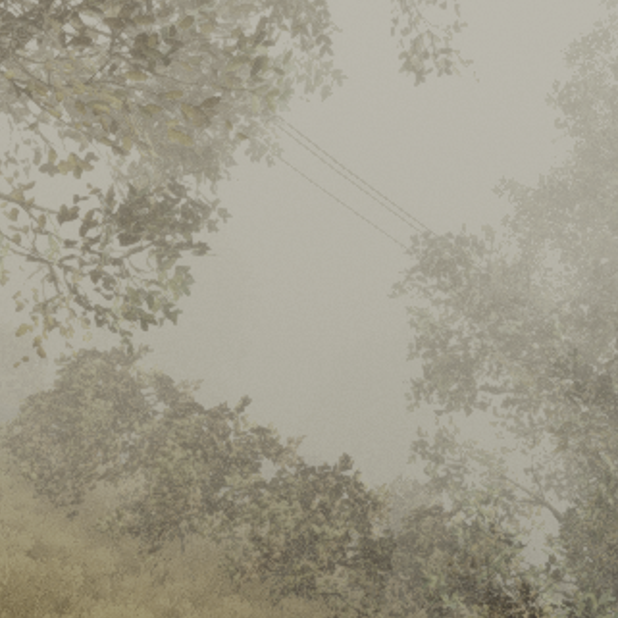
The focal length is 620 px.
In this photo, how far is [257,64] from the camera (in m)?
6.61

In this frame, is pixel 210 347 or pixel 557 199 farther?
pixel 210 347

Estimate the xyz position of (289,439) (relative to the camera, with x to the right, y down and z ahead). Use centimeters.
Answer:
(-29, 268, 1247)

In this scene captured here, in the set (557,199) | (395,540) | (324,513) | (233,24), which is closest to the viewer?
(324,513)

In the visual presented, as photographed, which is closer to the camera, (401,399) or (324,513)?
(324,513)

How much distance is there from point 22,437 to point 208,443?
15.5ft

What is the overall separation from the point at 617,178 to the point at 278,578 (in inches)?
440

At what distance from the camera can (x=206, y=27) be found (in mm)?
6622

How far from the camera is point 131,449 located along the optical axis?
1373 cm

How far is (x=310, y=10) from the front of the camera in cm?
862

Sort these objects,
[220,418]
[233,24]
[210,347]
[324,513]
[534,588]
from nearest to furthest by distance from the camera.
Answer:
[534,588]
[324,513]
[233,24]
[220,418]
[210,347]

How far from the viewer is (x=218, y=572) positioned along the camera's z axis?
35.6 feet

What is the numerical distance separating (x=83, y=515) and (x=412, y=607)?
6955 mm

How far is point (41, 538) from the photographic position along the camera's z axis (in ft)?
32.2

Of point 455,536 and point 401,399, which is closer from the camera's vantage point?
point 455,536

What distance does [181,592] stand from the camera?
9949mm

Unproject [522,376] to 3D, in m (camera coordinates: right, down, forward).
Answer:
(4.76, 1.51, 12.93)

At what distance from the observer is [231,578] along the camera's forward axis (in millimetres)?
11671

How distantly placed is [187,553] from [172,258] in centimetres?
633

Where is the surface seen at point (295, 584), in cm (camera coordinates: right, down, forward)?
(-17, 514, 1132)
